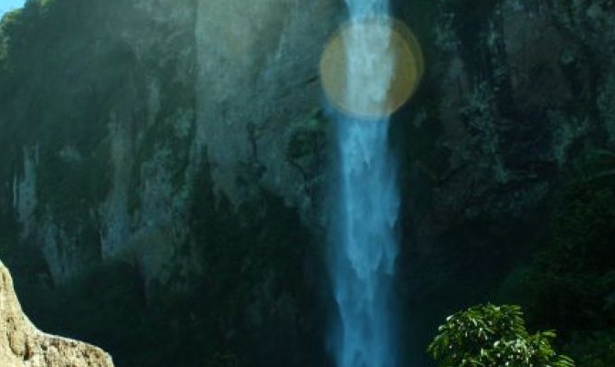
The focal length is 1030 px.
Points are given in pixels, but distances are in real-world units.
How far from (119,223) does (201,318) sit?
8094 millimetres

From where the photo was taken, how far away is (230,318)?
41.8m

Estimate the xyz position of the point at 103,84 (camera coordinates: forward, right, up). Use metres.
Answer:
(52.94, -10.44, 5.08)

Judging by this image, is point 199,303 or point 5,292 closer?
point 5,292

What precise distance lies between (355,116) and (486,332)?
2774cm

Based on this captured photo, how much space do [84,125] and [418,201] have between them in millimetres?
22996

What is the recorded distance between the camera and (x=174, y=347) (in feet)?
141

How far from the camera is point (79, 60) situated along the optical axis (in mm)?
55737

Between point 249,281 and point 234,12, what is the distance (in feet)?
38.7

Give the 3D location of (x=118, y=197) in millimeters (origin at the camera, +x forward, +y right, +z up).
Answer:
(49177, -8983, -671)

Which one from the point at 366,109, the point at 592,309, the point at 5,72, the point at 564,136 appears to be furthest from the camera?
the point at 5,72

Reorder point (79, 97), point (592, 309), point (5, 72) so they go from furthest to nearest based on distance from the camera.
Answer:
point (5, 72)
point (79, 97)
point (592, 309)

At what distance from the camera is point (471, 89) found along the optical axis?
3581cm

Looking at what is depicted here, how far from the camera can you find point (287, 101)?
42052 mm

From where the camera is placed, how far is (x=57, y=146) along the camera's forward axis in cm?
5425

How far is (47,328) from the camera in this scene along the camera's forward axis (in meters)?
42.9

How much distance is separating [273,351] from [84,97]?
20.3 meters

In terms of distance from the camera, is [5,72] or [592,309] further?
[5,72]

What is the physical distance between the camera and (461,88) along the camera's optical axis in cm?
3609

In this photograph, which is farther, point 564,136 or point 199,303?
point 199,303

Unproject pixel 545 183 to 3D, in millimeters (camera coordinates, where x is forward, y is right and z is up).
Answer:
(33942, 7804, -14)

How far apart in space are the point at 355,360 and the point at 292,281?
4.82 meters

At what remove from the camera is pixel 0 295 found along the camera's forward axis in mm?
7346
